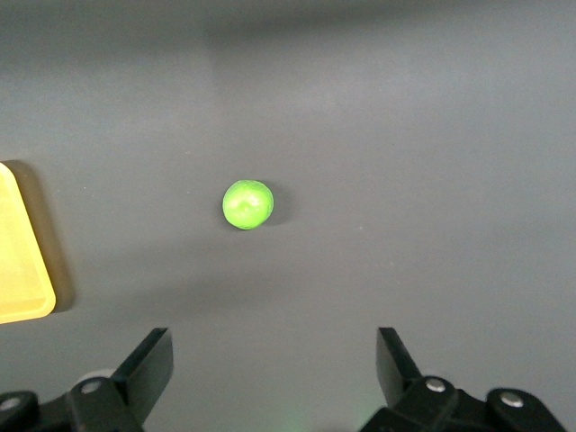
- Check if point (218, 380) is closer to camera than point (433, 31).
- no
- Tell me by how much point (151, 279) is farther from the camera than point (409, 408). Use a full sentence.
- From the viewpoint, point (151, 279) is farther than point (409, 408) by approximately 506 millimetres.
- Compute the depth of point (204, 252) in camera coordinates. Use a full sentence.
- Looking through the camera, point (204, 252) is about 593 millimetres away.
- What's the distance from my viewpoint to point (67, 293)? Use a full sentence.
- The camera is separated from point (67, 293) by 601 millimetres.
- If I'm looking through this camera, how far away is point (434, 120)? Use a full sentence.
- The distance from the camera to point (434, 120) is 556 millimetres.
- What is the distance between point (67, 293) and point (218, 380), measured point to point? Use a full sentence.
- The distance of point (67, 293) from point (218, 380) is about 310 millimetres.
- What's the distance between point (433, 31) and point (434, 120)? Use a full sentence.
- The estimated distance from point (434, 120) to point (433, 31) is 131 millimetres.
